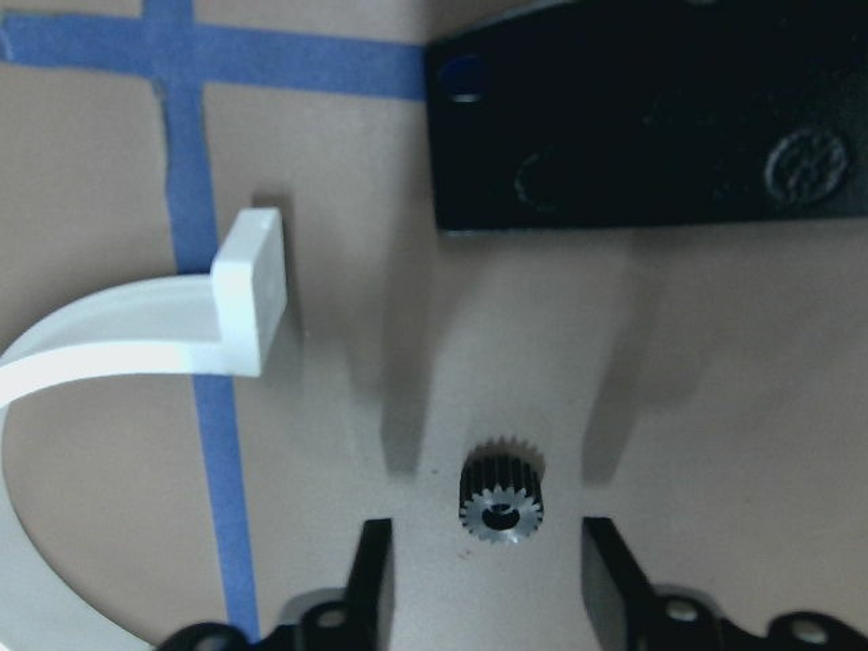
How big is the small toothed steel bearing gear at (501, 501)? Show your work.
Actual span ≈ 2.2 cm
Endpoints: (501, 455), (501, 541)
Span in the image = 541 - 455 = 86 px
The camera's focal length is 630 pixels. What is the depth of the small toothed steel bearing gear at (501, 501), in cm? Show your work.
Depth = focal length × actual span / span in the image = 630 × 2.2 / 86 = 16.1 cm
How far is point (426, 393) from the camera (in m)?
0.154
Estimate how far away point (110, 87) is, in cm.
12.0
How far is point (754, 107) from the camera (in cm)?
10.7
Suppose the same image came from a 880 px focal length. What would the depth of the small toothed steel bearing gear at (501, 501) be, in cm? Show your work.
Depth = focal length × actual span / span in the image = 880 × 2.2 / 86 = 22.5 cm
